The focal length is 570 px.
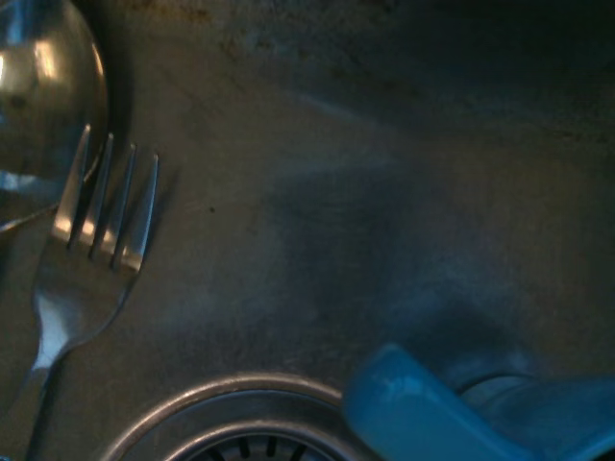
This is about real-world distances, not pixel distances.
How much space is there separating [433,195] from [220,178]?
0.062 m

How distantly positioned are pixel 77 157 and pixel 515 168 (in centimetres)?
12.4

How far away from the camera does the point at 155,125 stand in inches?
6.48

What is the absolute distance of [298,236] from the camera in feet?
0.547

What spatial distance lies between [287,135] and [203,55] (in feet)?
0.108

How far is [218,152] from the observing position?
0.544ft

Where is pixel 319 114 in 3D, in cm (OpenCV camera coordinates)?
(0.1, -3.5, 16.8)

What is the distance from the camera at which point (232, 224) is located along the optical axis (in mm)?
166

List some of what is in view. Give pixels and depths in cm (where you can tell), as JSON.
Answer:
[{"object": "drain ring", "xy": [192, 426]}, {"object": "fork", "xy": [90, 250], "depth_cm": 16.1}, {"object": "mug", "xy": [453, 413]}]

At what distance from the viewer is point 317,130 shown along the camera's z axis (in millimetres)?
168

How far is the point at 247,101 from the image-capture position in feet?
0.547

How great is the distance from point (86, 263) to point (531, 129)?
13.4 cm

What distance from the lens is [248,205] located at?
0.166 meters

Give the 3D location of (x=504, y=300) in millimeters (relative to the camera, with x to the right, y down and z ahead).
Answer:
(55, 19, 169)

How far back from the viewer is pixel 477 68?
167 millimetres
